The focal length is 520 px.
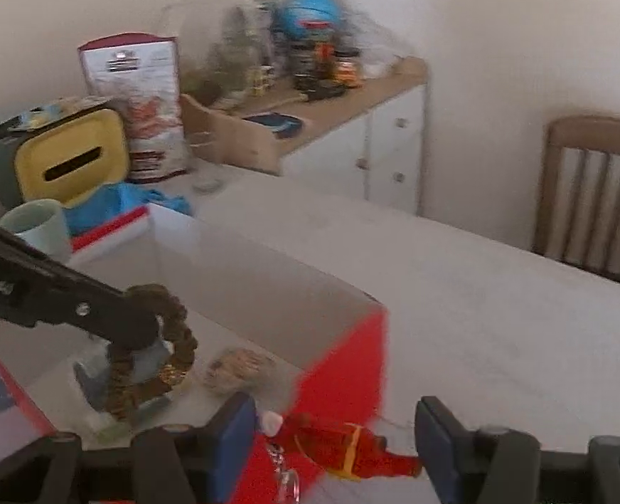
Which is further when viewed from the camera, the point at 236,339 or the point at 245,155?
the point at 245,155

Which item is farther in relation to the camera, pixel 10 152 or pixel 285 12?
pixel 285 12

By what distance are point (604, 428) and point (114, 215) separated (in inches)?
23.94

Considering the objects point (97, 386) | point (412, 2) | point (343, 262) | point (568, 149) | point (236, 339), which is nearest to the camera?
point (97, 386)

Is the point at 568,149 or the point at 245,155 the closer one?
the point at 245,155

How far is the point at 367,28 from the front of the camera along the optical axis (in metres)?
1.192

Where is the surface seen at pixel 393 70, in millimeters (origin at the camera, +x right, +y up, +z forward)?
(196, 437, 1214)

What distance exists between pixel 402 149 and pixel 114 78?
27.55 inches

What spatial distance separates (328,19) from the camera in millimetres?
1177

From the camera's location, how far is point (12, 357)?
42.2cm

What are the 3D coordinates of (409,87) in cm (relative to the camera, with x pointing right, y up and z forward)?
(22.4, 37.6, 115.5)

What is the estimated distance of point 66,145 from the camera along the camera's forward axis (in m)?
0.667

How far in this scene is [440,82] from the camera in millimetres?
1224

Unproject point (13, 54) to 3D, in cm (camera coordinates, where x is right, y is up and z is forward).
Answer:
(-48.5, 32.7, 72.6)

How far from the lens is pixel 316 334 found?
0.417 meters

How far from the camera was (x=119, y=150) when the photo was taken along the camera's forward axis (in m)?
0.743

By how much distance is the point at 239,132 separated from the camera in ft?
2.692

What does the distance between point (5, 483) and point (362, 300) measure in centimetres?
30.8

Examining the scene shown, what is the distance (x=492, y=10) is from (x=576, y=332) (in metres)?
0.873

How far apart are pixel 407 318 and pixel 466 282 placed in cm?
9.2

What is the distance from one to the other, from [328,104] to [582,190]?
22.99 inches

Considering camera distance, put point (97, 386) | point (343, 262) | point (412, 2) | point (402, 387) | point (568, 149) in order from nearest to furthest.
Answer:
point (97, 386), point (402, 387), point (343, 262), point (568, 149), point (412, 2)

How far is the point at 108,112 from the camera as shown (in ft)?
2.308
